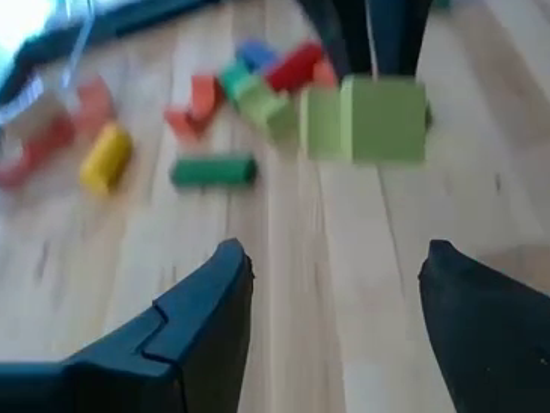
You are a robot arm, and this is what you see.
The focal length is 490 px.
Robot, how far forward along the gripper's axis is the yellow cylinder at (106, 162) from your fingertips? In centimetres, please.
Looking down the gripper's axis, the fingertips are behind the yellow cylinder at (106, 162) by 33.9 cm.
Does reaching the yellow cylinder at (106, 162) mean moving the hand left or right?
Aligning the TCP with the yellow cylinder at (106, 162) requires a shift to the left.
